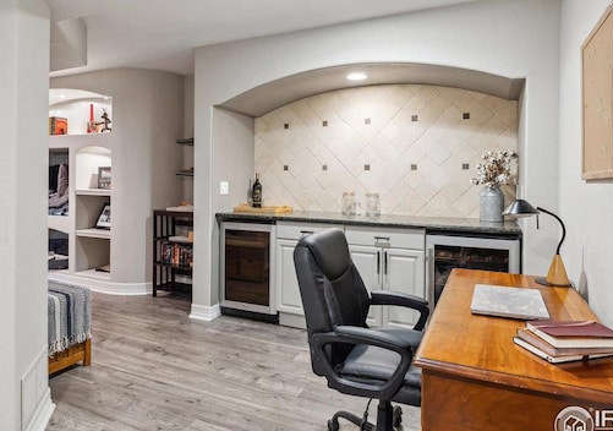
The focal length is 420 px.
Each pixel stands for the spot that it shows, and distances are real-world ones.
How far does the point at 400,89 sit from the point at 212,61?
5.80 feet

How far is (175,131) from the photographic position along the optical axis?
16.8 feet

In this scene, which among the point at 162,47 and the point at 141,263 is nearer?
the point at 162,47

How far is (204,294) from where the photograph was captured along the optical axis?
13.0 feet

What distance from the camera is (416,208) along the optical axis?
3761 mm

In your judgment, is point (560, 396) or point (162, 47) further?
point (162, 47)

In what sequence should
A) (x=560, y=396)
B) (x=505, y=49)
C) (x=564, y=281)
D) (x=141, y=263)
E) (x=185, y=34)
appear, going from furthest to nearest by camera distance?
(x=141, y=263)
(x=185, y=34)
(x=505, y=49)
(x=564, y=281)
(x=560, y=396)

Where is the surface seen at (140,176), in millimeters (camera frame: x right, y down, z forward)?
(-1916, -448, 4824)

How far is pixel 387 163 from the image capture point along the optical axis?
12.7 ft

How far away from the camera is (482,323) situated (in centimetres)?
141

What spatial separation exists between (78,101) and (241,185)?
2.95 meters

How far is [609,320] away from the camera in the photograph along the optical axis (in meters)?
1.43

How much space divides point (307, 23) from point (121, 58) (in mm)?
2223

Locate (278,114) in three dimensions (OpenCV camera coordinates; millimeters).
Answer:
(-293, -1060, 4343)

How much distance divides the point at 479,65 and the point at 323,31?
125cm

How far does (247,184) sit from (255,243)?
867mm

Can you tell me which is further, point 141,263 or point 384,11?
point 141,263

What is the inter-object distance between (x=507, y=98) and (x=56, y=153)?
17.8ft

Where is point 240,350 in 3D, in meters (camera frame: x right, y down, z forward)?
(-0.50, 1.02, 3.19)

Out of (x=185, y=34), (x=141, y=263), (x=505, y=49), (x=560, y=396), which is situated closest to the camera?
(x=560, y=396)

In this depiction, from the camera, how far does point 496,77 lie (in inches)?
114

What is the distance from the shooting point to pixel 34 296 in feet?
6.90

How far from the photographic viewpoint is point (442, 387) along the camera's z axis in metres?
1.11
